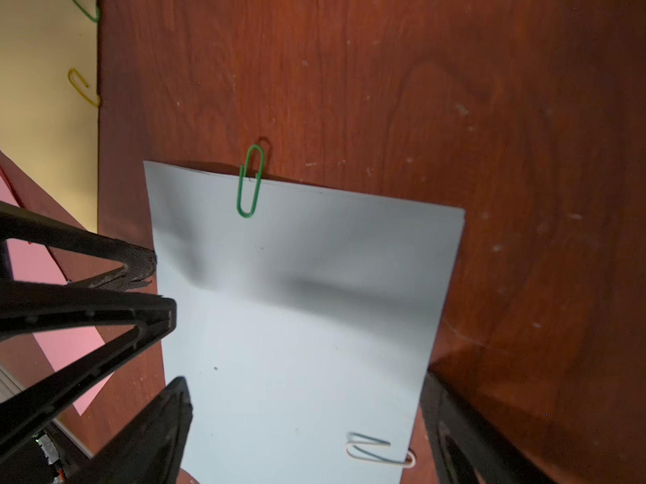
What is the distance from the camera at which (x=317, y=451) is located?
130 millimetres

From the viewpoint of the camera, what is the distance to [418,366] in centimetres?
9.7

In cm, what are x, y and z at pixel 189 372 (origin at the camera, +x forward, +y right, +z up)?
(16.2, -8.2, -7.4)

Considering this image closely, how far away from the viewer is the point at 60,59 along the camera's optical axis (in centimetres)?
14.3

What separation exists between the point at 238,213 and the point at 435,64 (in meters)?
0.085

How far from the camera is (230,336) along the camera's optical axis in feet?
0.450

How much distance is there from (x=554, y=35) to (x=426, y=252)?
55 millimetres

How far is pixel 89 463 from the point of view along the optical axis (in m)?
0.061

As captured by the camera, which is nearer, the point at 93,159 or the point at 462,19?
the point at 462,19

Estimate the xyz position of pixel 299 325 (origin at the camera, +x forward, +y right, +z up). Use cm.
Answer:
(11.5, -1.0, -3.3)

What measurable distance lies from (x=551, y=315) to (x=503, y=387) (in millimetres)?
26

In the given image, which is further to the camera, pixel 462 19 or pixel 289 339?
pixel 289 339

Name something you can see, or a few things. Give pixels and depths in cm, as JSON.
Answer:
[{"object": "yellow document", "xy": [43, 105], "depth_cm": 16.2}, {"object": "silver paperclip", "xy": [378, 455], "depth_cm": 11.4}, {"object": "green paperclip", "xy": [250, 182], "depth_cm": 10.8}, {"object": "yellow clip", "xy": [82, 88], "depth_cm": 14.0}]

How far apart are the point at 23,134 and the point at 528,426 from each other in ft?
1.056

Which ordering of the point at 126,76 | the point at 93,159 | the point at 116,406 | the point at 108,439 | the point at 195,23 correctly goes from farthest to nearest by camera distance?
the point at 108,439
the point at 116,406
the point at 93,159
the point at 126,76
the point at 195,23

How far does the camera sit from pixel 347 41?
0.262ft

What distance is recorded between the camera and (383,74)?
3.08 inches

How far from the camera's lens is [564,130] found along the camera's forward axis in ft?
0.217
